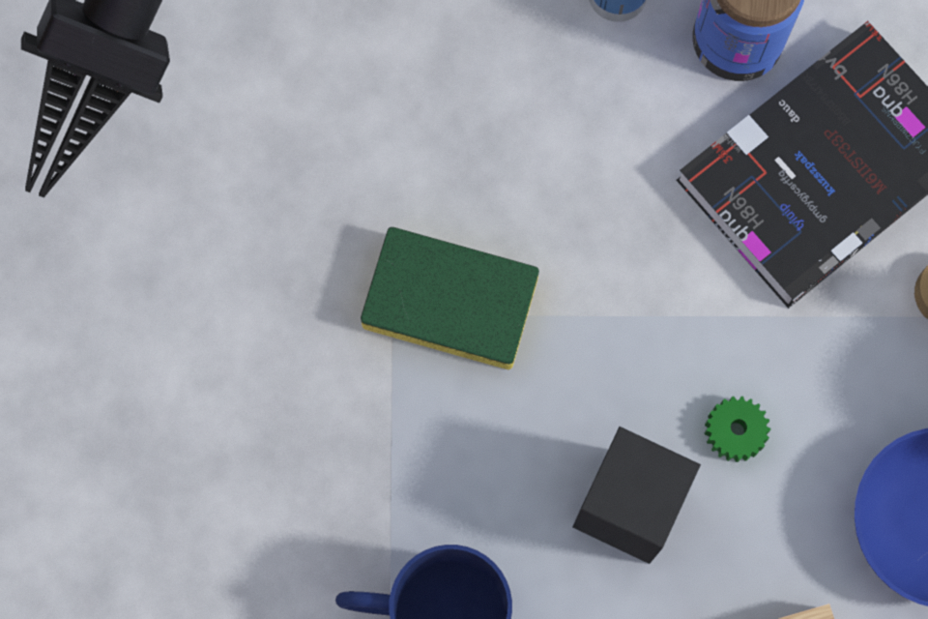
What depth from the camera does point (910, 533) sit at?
141.5cm

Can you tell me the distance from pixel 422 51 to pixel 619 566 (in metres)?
0.396

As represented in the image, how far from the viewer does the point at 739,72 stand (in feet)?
4.823

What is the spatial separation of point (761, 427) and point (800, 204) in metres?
0.161

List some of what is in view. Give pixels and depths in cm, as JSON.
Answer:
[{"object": "sponge", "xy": [449, 298], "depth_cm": 142.9}, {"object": "book", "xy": [819, 165], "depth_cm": 145.5}]

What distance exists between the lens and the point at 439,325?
142.5cm

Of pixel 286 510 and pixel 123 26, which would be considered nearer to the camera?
pixel 123 26

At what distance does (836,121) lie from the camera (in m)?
1.463

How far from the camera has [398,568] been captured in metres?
1.411

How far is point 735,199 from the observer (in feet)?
4.752

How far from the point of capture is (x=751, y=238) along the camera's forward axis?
144.2 cm

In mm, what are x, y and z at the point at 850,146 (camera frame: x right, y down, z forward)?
(273, -115, 1458)

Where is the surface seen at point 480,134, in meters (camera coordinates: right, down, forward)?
(0.012, -0.125, 1.484)

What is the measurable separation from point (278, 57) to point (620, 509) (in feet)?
1.391

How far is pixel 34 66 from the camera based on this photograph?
4.900ft

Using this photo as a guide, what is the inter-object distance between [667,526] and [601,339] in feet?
0.568

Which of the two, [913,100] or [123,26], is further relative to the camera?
[913,100]
